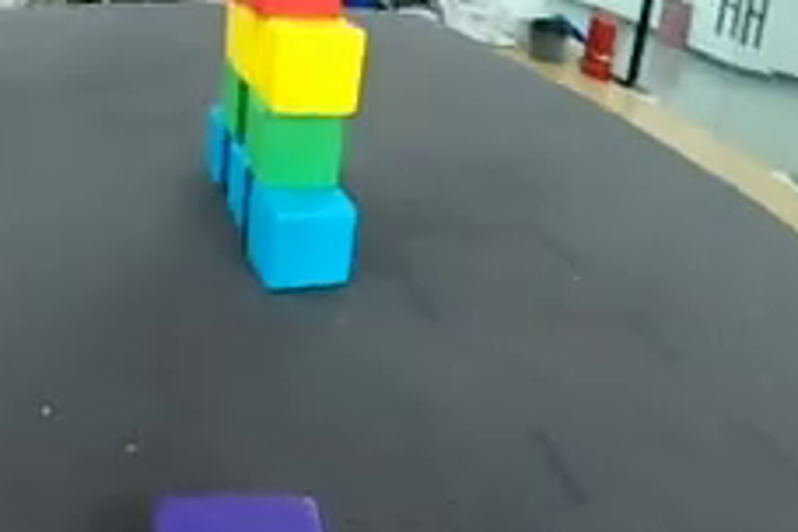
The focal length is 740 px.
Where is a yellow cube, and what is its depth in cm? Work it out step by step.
Position in the image: (313, 57)
Opposite edges: (257, 66), (362, 66)
Span in the image = 362 - 257 = 105 px
Physical span ≈ 3.5 cm
Depth = focal length × physical span / span in the image = 740 × 3.5 / 105 = 24.7 cm
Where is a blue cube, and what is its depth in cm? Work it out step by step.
Position in the image: (302, 229)
Opposite edges: (302, 190), (302, 288)
Span in the image = 288 - 190 = 98 px
Physical span ≈ 3.4 cm
Depth = focal length × physical span / span in the image = 740 × 3.4 / 98 = 25.7 cm
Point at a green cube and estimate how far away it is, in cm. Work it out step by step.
Position in the image: (295, 152)
Opposite edges: (247, 137), (342, 161)
Span in the image = √((342 - 247)² + (161 - 137)²) = 98 px
Physical span ≈ 3.4 cm
Depth = focal length × physical span / span in the image = 740 × 3.4 / 98 = 25.7 cm
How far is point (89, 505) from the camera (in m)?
0.17
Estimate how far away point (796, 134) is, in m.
3.16
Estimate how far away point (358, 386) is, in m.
0.22
